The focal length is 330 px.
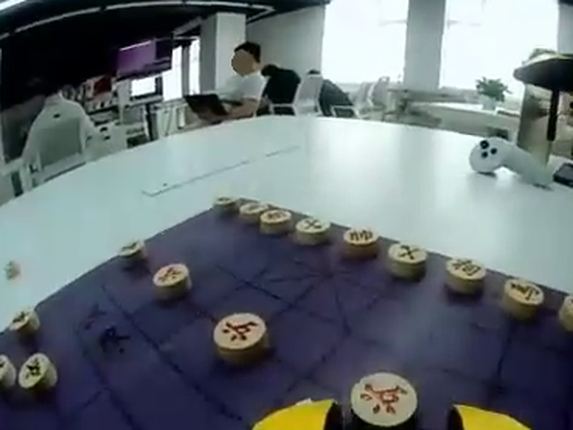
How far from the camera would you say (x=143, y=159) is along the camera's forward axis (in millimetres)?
706

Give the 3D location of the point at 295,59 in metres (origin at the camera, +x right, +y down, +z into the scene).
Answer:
(0.001, -2.933, 5.765)

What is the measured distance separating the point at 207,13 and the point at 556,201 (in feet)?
22.52

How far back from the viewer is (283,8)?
5.59 m

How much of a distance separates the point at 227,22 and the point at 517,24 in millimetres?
5099

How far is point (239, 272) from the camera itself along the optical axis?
22.5 cm

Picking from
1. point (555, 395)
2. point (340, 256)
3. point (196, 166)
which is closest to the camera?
point (555, 395)

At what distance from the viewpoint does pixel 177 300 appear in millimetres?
202

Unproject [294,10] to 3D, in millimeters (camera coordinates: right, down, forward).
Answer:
(-155, -3958, 5502)

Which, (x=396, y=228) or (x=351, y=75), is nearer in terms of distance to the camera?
(x=396, y=228)

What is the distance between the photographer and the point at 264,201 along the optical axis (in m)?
0.36

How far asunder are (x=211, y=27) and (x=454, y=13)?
173.25 inches

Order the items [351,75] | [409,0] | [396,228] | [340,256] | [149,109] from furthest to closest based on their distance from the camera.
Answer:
[351,75] → [409,0] → [149,109] → [396,228] → [340,256]

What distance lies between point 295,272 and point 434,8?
5217 millimetres

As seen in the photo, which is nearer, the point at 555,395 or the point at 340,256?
the point at 555,395

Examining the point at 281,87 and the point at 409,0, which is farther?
the point at 409,0

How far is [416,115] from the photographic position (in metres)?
4.46

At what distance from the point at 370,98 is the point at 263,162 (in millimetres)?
4416

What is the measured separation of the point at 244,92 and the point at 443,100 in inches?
127.98

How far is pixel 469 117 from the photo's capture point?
6.489ft

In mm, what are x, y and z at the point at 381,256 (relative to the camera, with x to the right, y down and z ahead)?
(67, 30, 225)

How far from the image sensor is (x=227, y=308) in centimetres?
19.0

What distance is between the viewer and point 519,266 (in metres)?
0.20
